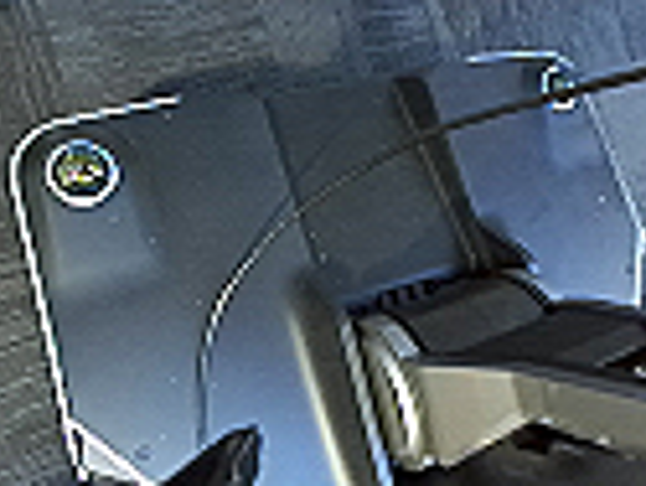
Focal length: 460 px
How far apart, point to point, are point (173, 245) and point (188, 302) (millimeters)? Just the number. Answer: 51
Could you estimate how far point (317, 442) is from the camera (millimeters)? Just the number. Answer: 391
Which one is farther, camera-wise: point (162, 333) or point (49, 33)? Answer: point (49, 33)
